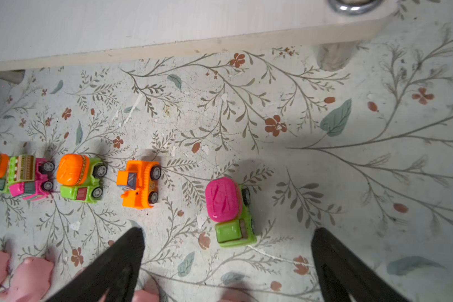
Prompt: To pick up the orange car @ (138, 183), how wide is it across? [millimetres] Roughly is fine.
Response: approximately 37 millimeters

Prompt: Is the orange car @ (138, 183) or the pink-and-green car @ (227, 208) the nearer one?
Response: the pink-and-green car

